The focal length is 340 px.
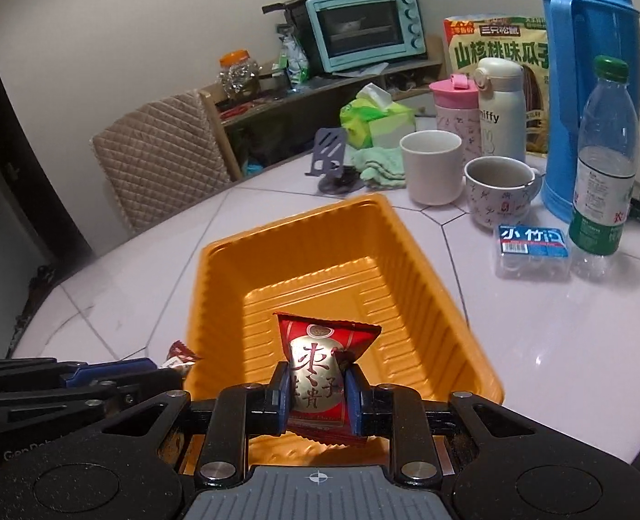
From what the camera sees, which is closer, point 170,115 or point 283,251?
point 283,251

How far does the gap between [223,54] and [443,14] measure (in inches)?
34.11

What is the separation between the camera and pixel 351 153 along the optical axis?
667mm

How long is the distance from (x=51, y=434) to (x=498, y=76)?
505mm

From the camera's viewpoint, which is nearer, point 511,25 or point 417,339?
point 417,339

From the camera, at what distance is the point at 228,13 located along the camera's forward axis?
1.082 m

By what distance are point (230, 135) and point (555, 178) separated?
3.983 ft

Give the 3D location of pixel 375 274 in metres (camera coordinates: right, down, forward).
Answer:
(0.061, 0.015, 0.374)

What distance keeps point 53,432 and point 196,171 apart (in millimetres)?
1206

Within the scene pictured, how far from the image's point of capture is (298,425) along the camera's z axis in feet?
0.409

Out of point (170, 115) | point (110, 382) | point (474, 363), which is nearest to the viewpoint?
point (110, 382)

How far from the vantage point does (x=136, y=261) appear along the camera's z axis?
554 mm

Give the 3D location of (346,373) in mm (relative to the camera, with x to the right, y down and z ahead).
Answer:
(10, 43, 127)

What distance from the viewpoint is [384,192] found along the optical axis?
51.0 centimetres

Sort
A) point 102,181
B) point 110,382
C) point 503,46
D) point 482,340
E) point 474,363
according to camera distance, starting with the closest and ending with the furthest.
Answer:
1. point 110,382
2. point 474,363
3. point 482,340
4. point 503,46
5. point 102,181

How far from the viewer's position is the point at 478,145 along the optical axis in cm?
46.1

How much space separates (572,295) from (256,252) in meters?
0.349

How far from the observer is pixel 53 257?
8.399 ft

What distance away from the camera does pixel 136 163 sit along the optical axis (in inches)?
42.04

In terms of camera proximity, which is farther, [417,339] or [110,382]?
[417,339]

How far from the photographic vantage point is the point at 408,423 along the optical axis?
0.240 feet

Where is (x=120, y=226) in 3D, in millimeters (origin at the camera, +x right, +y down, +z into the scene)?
(-914, -170, 1382)

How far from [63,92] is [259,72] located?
0.821m
